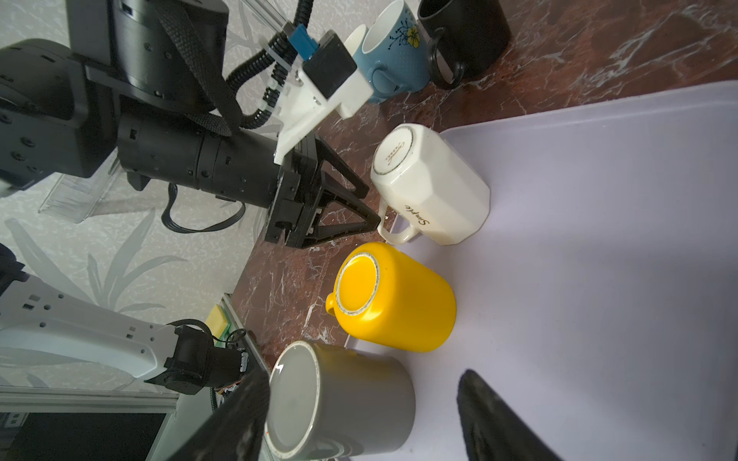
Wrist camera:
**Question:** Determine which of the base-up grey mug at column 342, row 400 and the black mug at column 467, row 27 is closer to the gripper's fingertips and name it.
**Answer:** The base-up grey mug

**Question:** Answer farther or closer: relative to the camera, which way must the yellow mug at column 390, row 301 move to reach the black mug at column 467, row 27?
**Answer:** Farther

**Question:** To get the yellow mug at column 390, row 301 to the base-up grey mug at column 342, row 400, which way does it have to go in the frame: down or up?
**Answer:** Down

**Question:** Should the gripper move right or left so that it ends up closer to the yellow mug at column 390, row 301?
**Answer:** Right

